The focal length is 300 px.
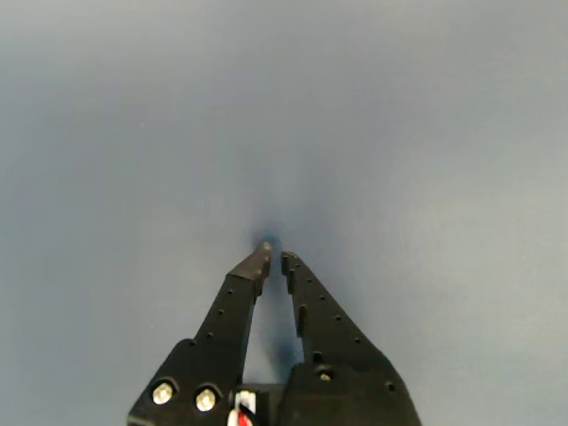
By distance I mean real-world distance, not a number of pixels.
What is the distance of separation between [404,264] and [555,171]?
0.085m

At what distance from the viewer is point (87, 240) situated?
0.530 feet

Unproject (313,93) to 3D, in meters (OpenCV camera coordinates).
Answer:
(0.015, -0.062, 0.154)

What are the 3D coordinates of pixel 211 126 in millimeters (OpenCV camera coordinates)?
(-39, -46, 156)

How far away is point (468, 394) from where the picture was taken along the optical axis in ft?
0.528

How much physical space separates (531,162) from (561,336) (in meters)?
0.084

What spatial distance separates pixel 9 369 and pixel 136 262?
0.325 ft

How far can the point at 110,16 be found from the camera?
154 millimetres

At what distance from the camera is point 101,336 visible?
16.4 centimetres

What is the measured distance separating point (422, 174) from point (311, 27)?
0.094m

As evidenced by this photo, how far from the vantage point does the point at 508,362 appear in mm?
160

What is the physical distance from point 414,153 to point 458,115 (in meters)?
0.029

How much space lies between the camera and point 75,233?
161mm

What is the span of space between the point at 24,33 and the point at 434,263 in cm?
25.8

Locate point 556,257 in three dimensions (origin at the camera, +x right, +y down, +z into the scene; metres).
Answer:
(0.129, 0.021, 0.157)

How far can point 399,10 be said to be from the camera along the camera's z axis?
151 mm

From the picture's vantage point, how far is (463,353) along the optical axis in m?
0.160

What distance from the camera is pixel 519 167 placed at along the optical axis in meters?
0.155
